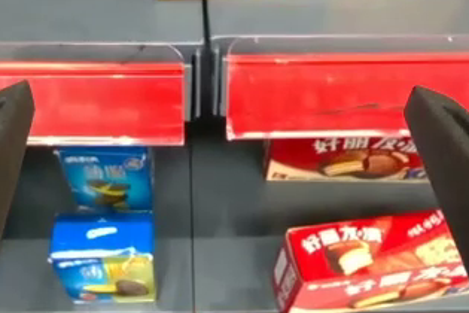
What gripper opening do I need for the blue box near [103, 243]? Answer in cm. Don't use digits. ten centimetres
